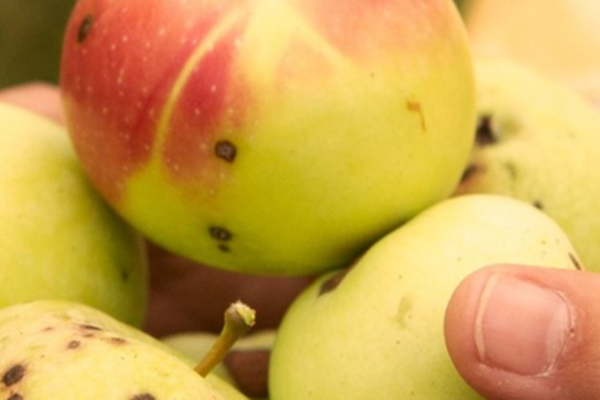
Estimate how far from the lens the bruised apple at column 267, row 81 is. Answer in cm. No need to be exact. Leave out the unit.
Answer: 34
